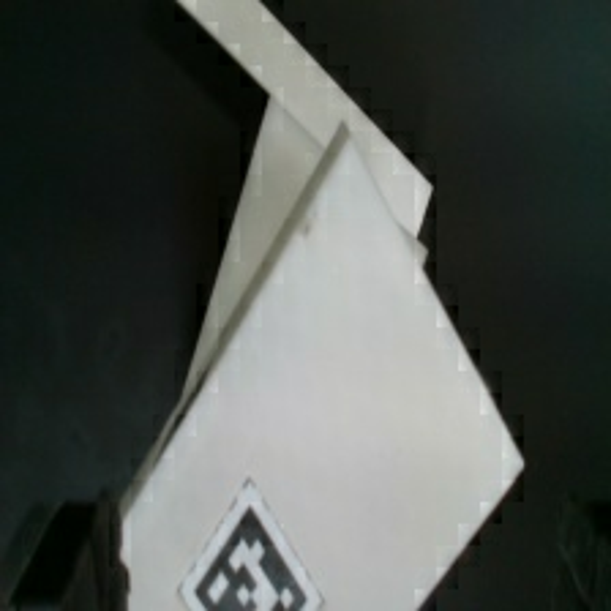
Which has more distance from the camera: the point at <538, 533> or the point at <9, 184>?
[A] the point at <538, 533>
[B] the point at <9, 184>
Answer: A
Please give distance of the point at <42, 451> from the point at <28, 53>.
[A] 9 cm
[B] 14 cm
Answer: B
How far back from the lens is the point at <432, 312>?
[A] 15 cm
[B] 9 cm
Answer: B
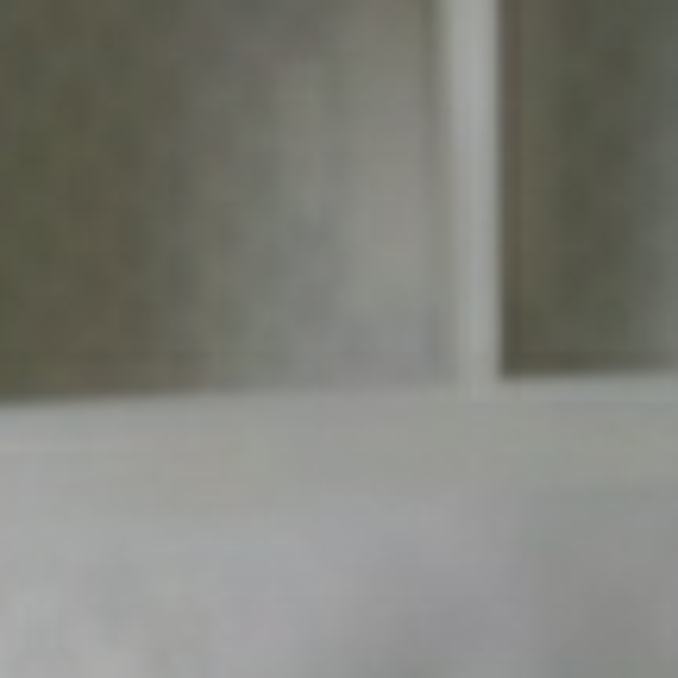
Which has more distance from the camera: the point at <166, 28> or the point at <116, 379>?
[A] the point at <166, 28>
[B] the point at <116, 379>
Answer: B
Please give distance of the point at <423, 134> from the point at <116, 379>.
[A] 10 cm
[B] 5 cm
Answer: B
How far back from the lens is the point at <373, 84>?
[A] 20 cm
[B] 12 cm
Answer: B
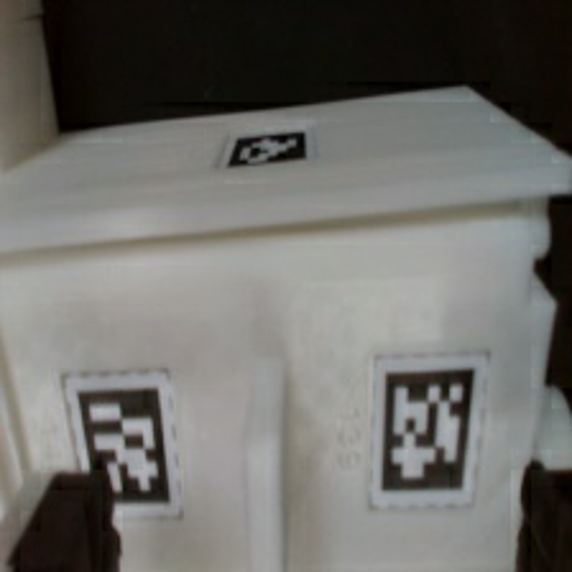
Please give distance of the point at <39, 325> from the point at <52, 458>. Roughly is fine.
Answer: 2 cm
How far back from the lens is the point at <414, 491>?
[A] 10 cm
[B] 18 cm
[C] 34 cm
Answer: A
